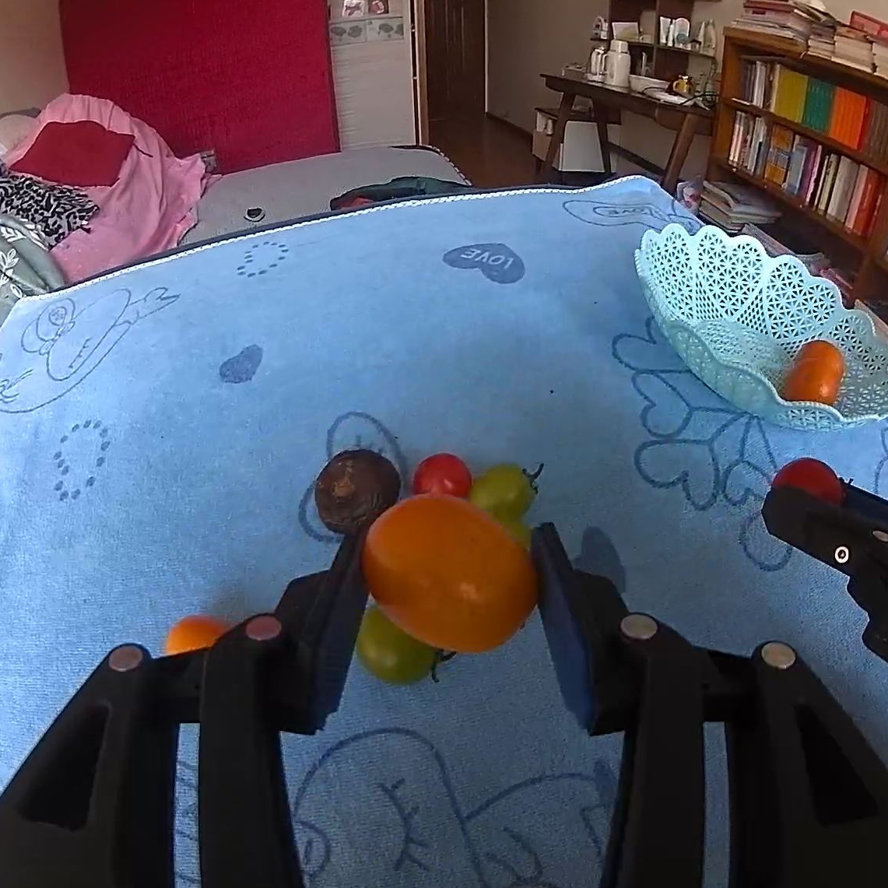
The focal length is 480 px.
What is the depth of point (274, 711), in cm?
6.2
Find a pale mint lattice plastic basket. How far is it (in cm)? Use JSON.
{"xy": [735, 308], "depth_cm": 33.7}
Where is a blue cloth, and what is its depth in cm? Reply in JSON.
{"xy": [146, 424], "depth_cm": 26.0}
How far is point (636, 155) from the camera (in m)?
2.30
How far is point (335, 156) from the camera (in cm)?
194.3
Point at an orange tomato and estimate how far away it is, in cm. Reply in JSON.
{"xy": [449, 575], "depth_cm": 9.9}
